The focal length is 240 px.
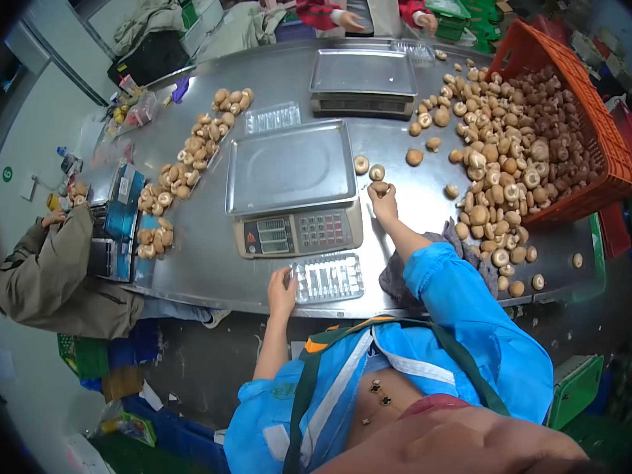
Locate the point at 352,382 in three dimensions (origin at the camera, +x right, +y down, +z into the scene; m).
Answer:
(0.036, 0.151, 0.216)

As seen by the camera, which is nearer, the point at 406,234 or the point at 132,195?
the point at 406,234

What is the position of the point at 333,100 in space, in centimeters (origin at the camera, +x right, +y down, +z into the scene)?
(5.2, -43.6, 69.1)

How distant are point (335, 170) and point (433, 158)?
0.34 meters

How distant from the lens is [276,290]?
528 millimetres

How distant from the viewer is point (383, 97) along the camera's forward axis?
0.65 metres

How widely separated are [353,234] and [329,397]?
44.5 centimetres

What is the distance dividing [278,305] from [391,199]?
0.37m

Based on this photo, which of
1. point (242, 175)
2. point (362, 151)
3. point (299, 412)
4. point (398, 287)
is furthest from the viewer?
point (362, 151)

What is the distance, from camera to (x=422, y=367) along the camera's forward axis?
0.20 metres

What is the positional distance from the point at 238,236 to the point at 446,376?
59.0 centimetres

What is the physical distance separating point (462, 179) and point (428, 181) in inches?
4.84

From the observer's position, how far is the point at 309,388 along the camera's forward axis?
24.2cm

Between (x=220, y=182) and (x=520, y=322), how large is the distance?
85.97 inches

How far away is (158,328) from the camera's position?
5.172 feet

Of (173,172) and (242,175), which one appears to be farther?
(173,172)

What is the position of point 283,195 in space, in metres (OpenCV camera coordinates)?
(-0.080, -0.101, 0.589)

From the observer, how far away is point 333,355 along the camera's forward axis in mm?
290

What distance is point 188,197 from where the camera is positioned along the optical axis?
749mm

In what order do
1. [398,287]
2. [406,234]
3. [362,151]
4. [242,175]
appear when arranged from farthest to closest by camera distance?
[362,151] → [242,175] → [398,287] → [406,234]

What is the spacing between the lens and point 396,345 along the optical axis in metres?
0.26

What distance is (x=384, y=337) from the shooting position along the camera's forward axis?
0.29 metres

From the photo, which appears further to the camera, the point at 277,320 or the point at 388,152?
the point at 388,152
